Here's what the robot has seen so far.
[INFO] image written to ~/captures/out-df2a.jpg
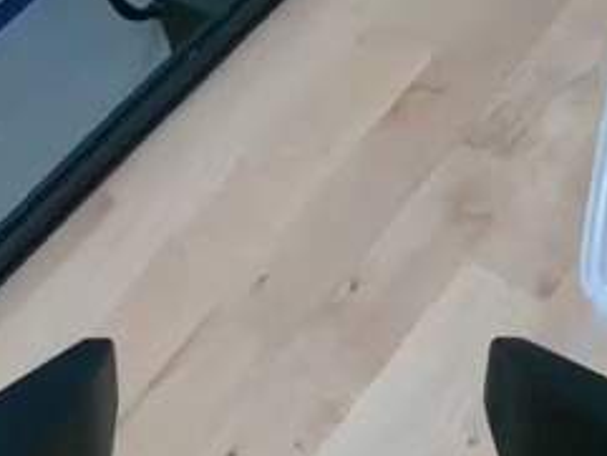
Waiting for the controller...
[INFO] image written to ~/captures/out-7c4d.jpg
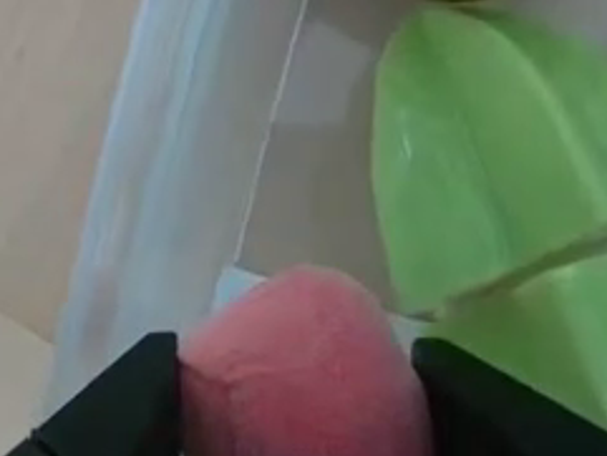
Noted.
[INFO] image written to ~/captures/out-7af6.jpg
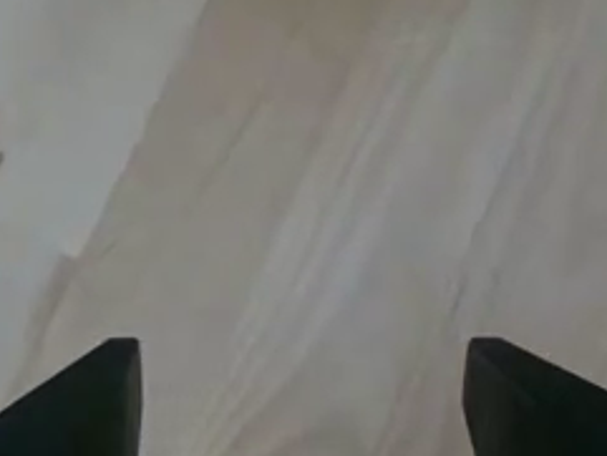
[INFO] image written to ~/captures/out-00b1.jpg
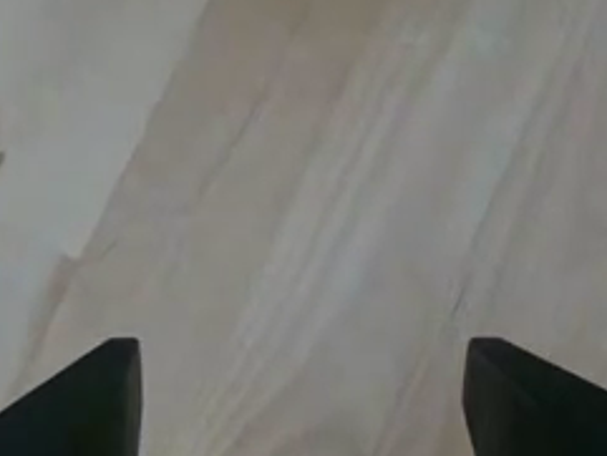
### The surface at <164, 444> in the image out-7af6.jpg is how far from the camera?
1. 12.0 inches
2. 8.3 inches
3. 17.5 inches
2.

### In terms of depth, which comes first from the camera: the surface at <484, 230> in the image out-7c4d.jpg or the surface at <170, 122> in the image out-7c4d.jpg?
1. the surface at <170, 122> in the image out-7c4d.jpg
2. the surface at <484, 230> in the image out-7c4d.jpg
2.

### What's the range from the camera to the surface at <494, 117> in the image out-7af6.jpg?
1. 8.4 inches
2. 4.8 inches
1.

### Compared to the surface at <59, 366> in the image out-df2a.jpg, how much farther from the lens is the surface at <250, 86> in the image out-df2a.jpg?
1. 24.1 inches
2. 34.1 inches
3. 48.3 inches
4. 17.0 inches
4.

